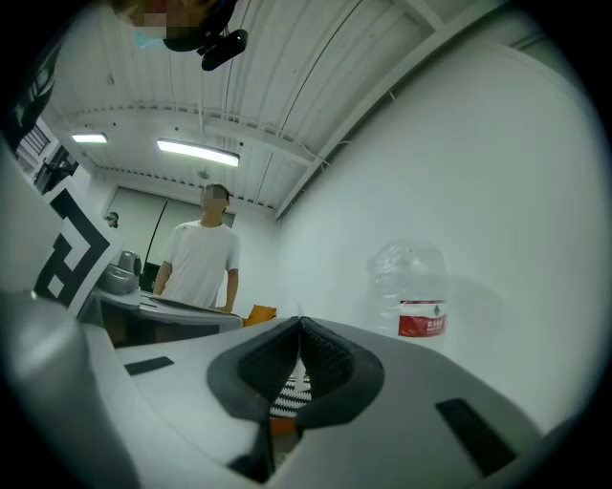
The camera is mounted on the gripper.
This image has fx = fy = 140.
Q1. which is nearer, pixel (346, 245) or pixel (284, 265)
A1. Pixel (346, 245).

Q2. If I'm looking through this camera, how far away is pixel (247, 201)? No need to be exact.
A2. 3.2 metres.

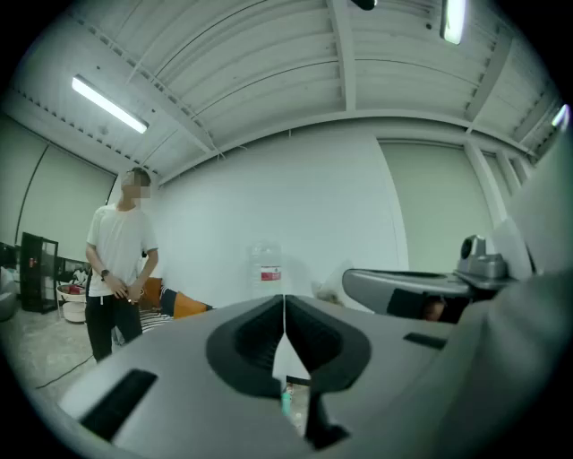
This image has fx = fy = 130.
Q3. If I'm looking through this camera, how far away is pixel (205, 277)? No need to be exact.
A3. 1.4 metres.

